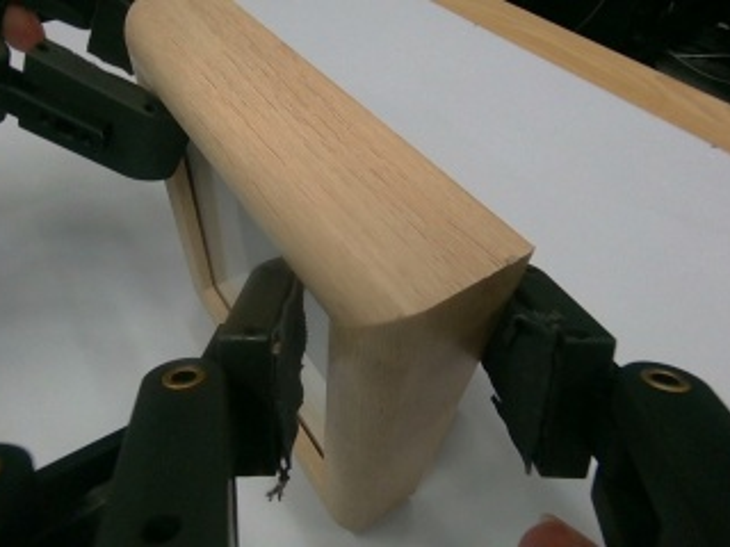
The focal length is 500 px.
Pick the farther one: the point at (503, 276) or the point at (425, 30).
point at (425, 30)
Estimate the camera's range to the point at (245, 55). Answer in millimetres. Number only.
105
Can you tell how far the point at (354, 388) is from the camera in millimetres? Number only.
82
